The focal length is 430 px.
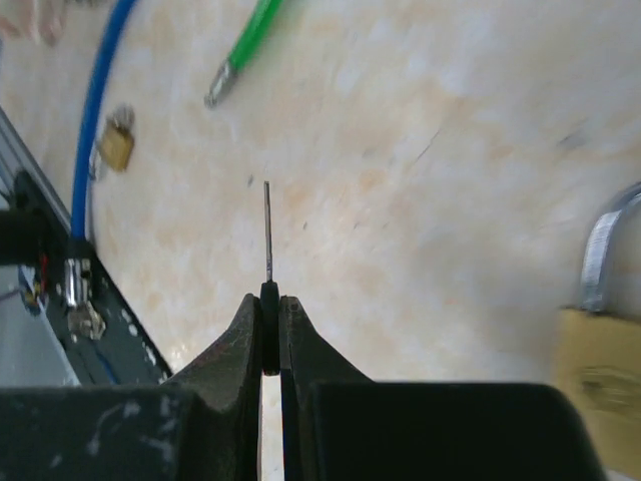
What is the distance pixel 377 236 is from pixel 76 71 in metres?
0.373

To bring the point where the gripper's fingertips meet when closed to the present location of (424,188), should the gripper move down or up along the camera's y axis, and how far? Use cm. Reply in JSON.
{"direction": "up", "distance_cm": 4.5}

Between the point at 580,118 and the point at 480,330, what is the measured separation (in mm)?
90

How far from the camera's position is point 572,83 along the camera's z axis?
0.540ft

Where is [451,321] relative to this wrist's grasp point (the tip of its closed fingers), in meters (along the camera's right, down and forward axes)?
(0.072, 0.014, 0.046)

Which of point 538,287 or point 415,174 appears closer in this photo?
point 538,287

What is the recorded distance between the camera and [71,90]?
1.377 ft

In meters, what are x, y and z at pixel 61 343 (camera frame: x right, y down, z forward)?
(-0.269, 0.107, 0.429)

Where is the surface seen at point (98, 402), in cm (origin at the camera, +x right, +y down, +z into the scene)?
(-1.7, 1.2, 3.1)

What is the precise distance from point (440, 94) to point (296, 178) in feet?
0.289

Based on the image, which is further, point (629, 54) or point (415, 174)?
point (415, 174)

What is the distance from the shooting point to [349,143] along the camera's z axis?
0.733 ft

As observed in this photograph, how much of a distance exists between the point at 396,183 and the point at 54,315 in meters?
0.411

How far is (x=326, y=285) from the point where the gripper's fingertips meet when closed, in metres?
0.088

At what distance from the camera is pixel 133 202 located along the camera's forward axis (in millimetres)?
352

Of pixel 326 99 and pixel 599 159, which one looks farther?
pixel 326 99

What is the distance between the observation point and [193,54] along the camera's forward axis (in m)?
0.298

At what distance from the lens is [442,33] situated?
0.634ft

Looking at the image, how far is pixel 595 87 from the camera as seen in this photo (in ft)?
0.527

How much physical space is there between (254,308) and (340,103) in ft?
0.454

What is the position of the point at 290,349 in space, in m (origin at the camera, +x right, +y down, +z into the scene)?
(-0.007, 0.024, 0.095)

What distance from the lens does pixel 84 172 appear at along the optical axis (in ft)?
1.284

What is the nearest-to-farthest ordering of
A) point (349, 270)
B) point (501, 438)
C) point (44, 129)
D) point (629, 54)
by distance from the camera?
point (501, 438)
point (629, 54)
point (349, 270)
point (44, 129)

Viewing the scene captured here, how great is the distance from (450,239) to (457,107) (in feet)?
0.187

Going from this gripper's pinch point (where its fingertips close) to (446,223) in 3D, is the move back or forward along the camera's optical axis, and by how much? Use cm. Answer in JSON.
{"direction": "forward", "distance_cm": 4.7}

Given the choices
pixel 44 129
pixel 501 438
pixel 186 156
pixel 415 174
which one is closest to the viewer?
pixel 501 438

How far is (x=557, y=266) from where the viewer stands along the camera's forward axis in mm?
169
